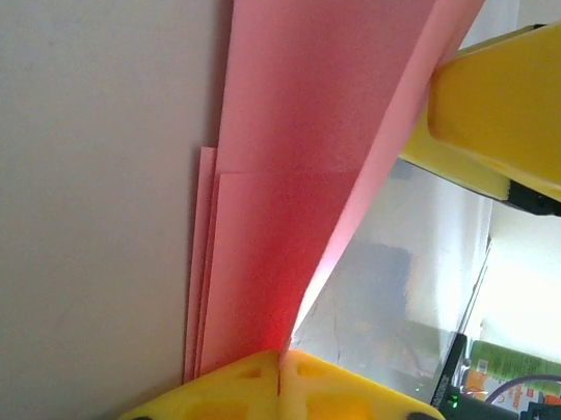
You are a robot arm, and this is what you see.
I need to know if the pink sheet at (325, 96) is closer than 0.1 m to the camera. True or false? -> True.
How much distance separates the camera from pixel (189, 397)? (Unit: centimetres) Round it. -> 7 cm.
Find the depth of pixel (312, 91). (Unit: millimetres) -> 79 mm.
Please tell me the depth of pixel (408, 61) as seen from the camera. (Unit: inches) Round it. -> 3 in.
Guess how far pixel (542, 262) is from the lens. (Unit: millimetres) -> 585 mm.
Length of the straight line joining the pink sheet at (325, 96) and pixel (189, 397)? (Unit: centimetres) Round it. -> 6 cm.
